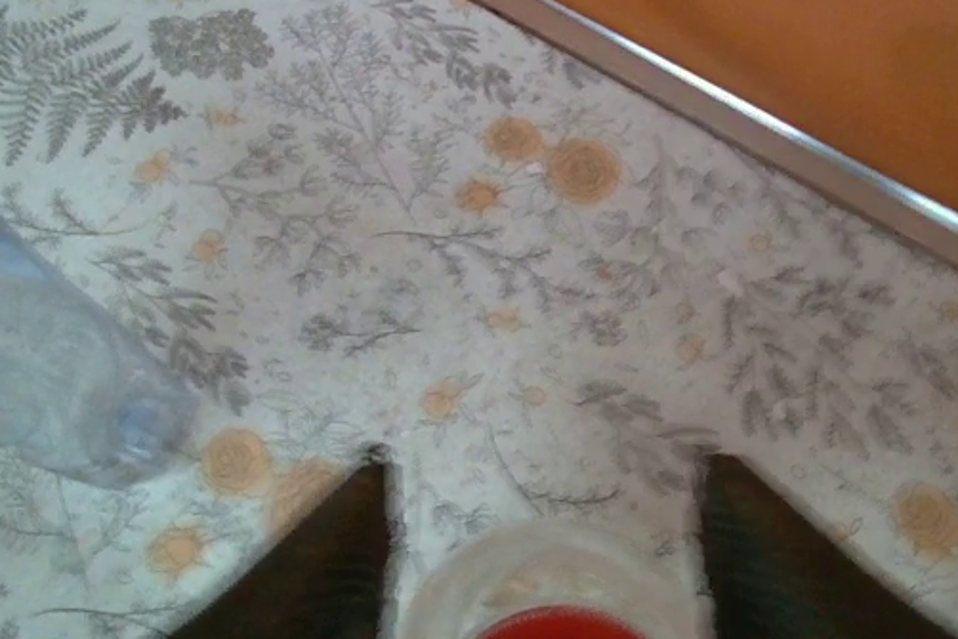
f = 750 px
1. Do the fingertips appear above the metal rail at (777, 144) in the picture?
No.
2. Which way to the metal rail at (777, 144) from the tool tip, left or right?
Right.
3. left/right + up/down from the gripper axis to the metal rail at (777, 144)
Right by 130 mm / down by 61 mm.
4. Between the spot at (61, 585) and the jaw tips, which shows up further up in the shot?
The jaw tips.
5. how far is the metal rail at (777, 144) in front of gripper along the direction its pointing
313 mm.
